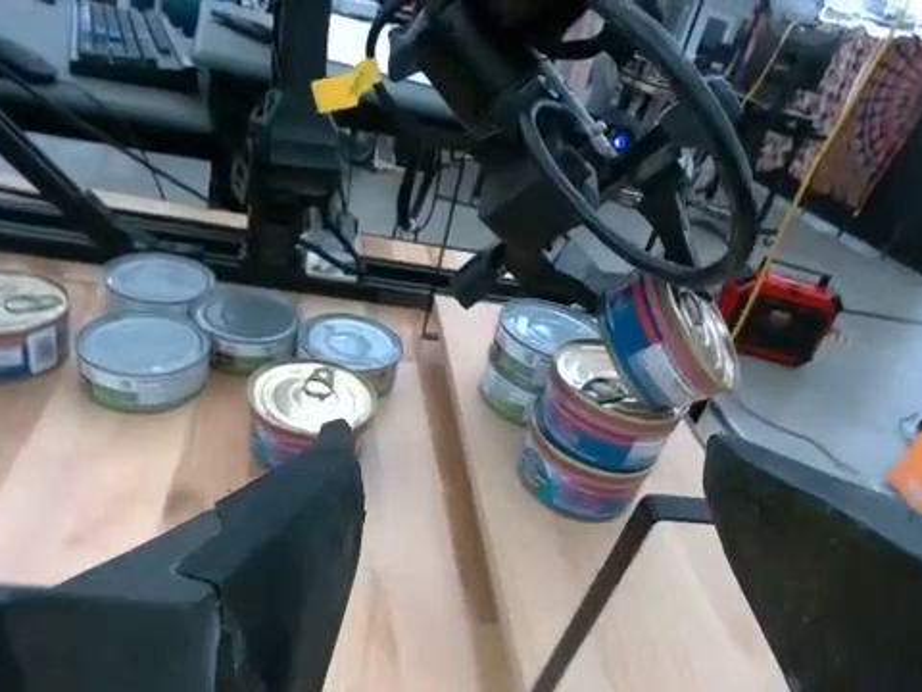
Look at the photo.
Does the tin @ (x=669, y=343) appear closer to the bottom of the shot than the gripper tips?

no

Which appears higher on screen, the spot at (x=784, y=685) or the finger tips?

the finger tips

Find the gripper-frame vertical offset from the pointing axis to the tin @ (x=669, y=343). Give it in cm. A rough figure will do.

down by 5 centimeters

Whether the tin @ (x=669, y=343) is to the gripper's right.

yes

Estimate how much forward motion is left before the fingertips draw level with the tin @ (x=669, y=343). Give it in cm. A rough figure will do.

19 centimeters

